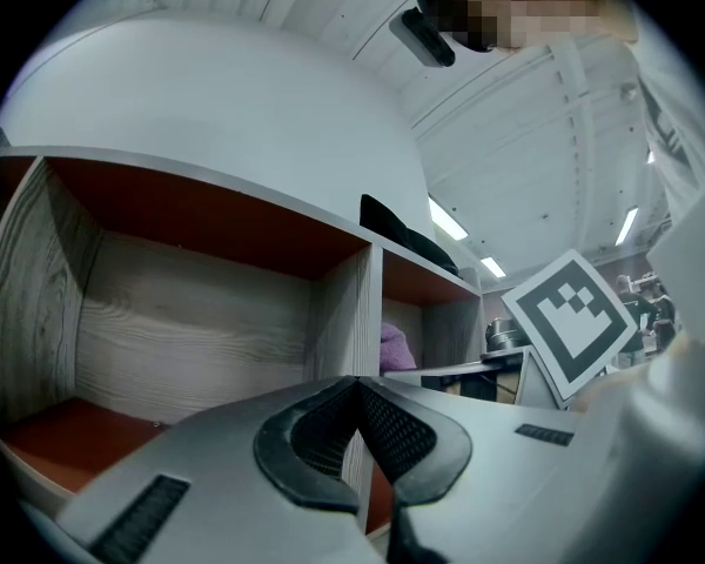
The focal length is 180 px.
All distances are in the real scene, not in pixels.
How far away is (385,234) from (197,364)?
286 millimetres

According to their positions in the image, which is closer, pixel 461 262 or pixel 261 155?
pixel 261 155

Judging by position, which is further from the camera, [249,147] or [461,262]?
[461,262]

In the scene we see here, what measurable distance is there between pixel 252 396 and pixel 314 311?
0.423 feet

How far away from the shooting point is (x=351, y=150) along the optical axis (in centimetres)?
38.9

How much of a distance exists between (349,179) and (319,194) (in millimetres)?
102

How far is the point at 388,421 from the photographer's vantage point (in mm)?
71

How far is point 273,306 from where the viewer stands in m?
0.213

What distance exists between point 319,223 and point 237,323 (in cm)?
15.5

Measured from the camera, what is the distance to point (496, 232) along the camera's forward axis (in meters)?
2.393

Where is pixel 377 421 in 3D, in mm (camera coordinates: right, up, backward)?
(13, -73, -78)

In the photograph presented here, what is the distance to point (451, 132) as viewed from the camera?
1.202 metres

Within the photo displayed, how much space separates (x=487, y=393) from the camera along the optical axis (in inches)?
3.13

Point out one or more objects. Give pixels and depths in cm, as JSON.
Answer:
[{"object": "cloth", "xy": [395, 349], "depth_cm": 15.7}]

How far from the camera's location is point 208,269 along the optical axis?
17.7 cm

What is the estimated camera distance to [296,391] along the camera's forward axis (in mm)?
83

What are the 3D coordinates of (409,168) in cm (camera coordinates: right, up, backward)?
(19.9, 40.3, -55.1)

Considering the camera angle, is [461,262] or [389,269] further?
[461,262]
